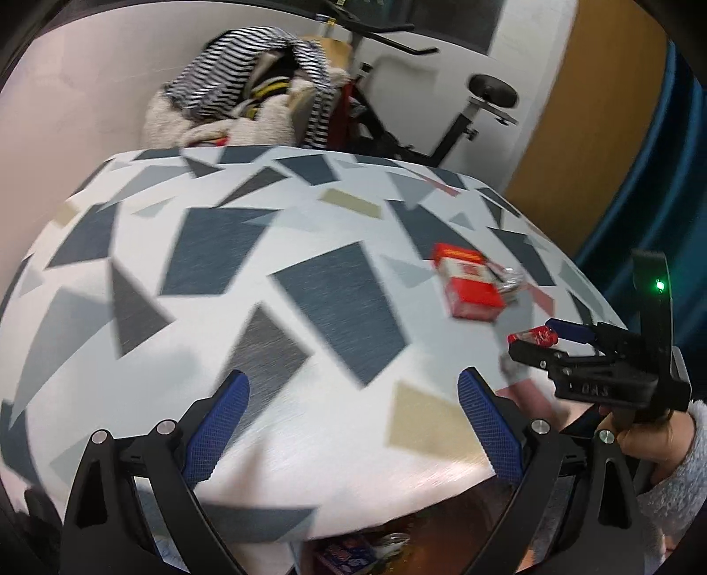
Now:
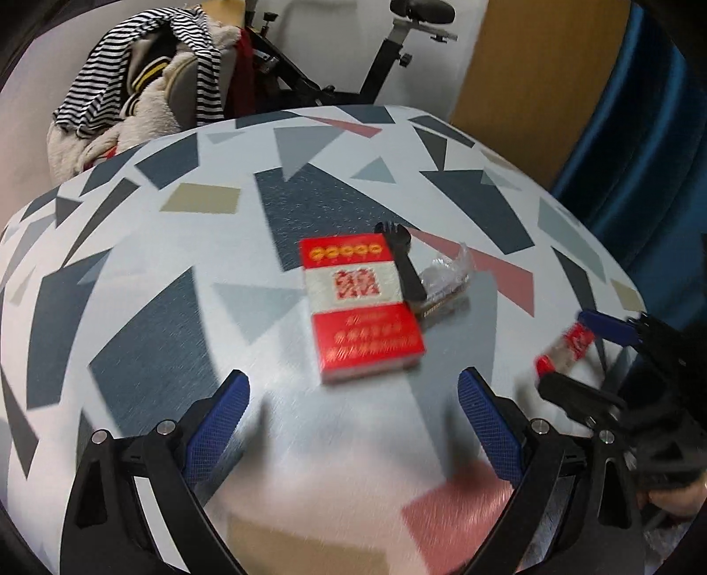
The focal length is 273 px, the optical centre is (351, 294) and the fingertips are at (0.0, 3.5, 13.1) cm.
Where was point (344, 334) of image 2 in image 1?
[468, 290]
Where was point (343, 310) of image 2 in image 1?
[466, 279]
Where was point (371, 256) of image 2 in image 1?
[475, 260]
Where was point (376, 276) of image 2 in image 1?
[478, 270]
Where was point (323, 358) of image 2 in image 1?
[460, 296]
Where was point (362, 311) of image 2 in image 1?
[476, 282]
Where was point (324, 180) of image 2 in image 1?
[432, 218]
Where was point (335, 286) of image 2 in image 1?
[461, 268]
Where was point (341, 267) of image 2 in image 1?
[461, 260]
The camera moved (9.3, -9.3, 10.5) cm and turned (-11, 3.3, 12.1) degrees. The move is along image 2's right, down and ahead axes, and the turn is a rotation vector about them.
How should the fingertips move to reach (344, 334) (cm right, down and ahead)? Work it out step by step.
Same point in image 1: (468, 290)
Lens distortion: small
Without the rotation = (468, 290) rotated by (11, -3.3, -12.1) degrees = (444, 215)
Disparity in y = 215 - 334 = -119 px
Pixels from centre = 215 - 294 = -79 px
Depth = (focal length × move down - pixels from centre × move ahead) / disparity = (273 × (-9.3) - (-79) × 10.5) / (-119) = (-2538.9 - (-829.5)) / (-119) = -1709.4 / (-119) = 14.4 cm
Right of the camera = (x - centre x) × depth / focal length = (344 - 351) × 14.4 / 273 = -0.4 cm
Down from the camera = (y - centre y) × depth / focal length = (334 - 294) × 14.4 / 273 = 2.1 cm
From the fingertips = (right, down, depth) - fingertips = (-0.4, 2.1, 14.4) - (0.0, 3.5, 13.1) = (-0.4, -1.4, 1.3) cm
Would the fingertips close on that exact spot? no
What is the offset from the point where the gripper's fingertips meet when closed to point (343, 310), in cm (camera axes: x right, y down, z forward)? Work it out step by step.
Same point in image 1: (466, 279)
Lens distortion: small
Without the rotation = (466, 279) rotated by (11, -3.3, -12.1) degrees = (441, 204)
Disparity in y = 204 - 310 = -106 px
Pixels from centre = 204 - 294 = -90 px
Depth = (focal length × move down - pixels from centre × move ahead) / disparity = (273 × (-9.3) - (-90) × 10.5) / (-106) = (-2538.9 - (-945)) / (-106) = -1593.9 / (-106) = 15.0 cm
Right of the camera = (x - centre x) × depth / focal length = (343 - 351) × 15.0 / 273 = -0.4 cm
Down from the camera = (y - centre y) × depth / focal length = (310 - 294) × 15.0 / 273 = 0.9 cm
From the fingertips = (right, down, depth) - fingertips = (-0.4, 0.9, 15.0) - (0.0, 3.5, 13.1) = (-0.4, -2.6, 1.9) cm
Would the fingertips close on that exact spot? no
